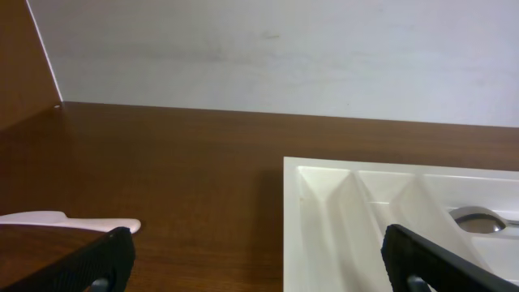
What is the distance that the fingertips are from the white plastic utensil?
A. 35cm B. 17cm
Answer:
A.
